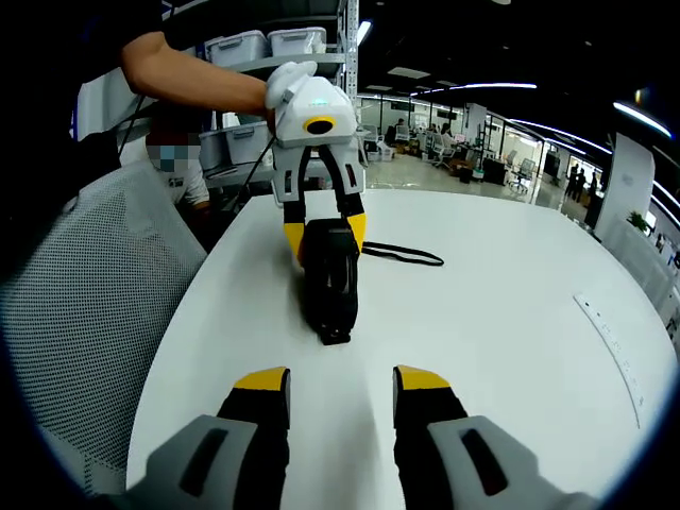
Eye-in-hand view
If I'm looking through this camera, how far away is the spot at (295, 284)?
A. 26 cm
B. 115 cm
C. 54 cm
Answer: A. 26 cm
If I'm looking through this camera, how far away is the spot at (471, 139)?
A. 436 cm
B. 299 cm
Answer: A. 436 cm
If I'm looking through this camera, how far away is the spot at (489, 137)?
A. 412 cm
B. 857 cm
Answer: A. 412 cm
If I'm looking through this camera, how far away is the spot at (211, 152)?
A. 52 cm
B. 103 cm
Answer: B. 103 cm
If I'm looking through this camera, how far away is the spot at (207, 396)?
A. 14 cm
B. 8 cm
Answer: A. 14 cm
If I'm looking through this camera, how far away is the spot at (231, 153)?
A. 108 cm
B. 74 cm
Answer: A. 108 cm
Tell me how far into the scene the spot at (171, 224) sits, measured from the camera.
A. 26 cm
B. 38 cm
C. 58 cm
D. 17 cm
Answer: A. 26 cm
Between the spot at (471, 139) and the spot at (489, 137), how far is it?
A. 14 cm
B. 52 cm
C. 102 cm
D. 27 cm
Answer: B. 52 cm
